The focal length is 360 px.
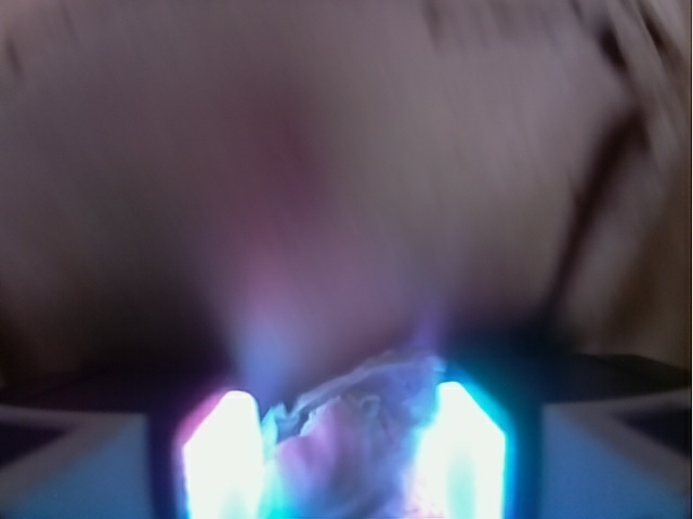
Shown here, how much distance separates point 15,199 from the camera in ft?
0.226

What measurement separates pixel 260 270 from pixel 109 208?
0.033 meters

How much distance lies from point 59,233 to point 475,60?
91 mm

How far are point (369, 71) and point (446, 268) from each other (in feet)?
0.140

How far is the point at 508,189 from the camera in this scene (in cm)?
7.3

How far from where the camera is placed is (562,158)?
0.073m

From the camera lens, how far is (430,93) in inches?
2.70

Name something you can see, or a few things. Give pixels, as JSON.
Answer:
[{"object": "white paper", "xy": [353, 415]}]

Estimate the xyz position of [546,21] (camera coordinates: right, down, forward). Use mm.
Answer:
(44, -49, 66)

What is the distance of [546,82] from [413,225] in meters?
0.040

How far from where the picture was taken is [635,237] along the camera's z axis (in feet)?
0.252

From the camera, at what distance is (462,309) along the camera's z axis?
0.078 metres

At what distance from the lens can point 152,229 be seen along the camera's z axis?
0.235 feet

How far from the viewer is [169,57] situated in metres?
0.066

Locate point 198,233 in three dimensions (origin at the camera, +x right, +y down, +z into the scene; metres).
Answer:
(-0.027, -0.006, 0.073)
